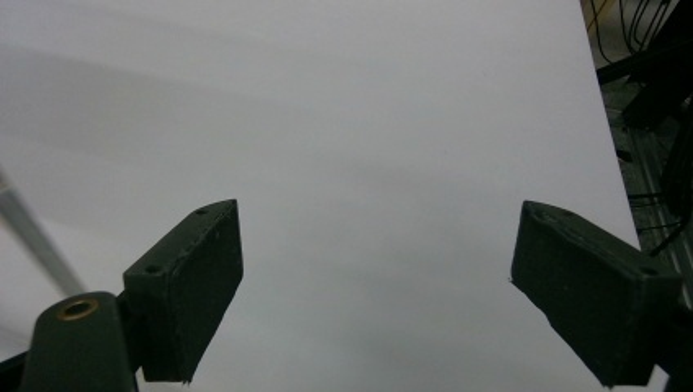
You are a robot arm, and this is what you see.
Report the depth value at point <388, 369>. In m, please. approx. 0.140m
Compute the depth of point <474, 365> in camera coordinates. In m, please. approx. 0.143m
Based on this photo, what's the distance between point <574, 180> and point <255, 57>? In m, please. approx. 0.228m
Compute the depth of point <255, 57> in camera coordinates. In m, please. approx. 0.263m
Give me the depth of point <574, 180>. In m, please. approx. 0.205m
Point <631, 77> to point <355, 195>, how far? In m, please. approx. 1.339m
